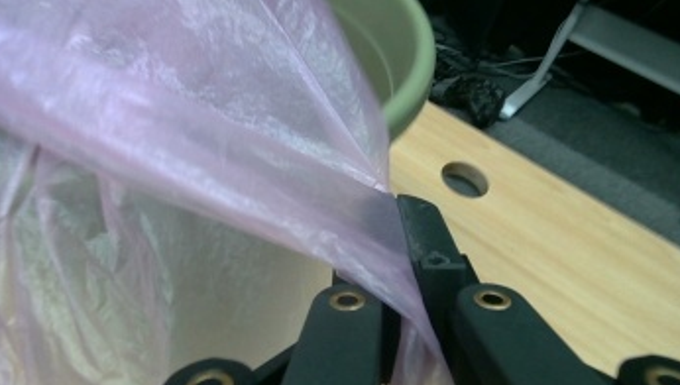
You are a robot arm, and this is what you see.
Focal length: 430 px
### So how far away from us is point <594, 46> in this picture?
approximately 166.0 cm

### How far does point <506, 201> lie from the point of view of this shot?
approximately 41.2 cm

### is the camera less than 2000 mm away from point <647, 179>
yes

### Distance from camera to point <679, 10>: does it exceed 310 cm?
no

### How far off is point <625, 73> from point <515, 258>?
approximately 188.7 cm

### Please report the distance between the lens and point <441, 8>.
approximately 200.5 cm

